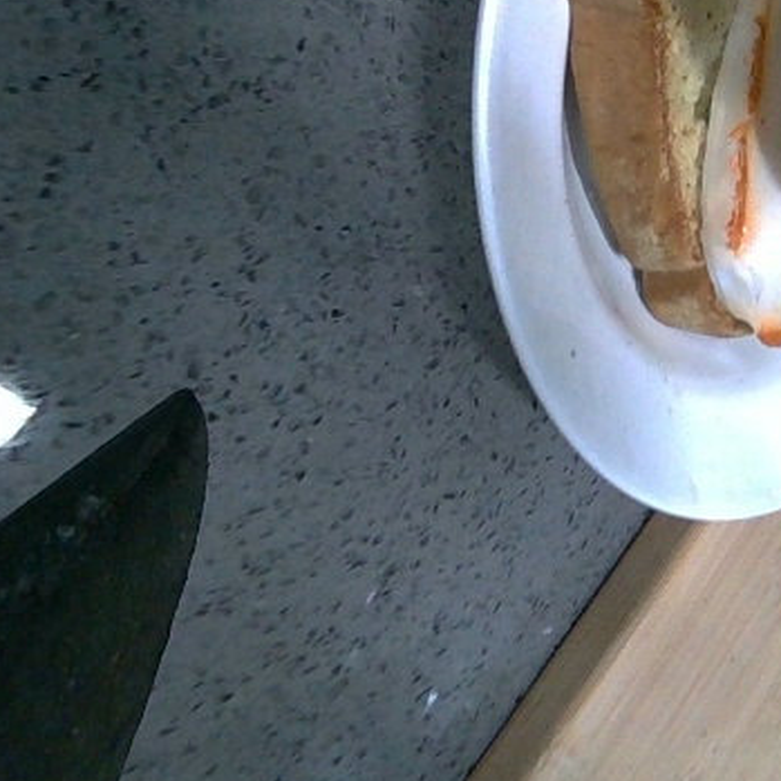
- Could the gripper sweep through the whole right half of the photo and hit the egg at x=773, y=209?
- yes
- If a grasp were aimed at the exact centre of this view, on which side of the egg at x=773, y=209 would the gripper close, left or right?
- left
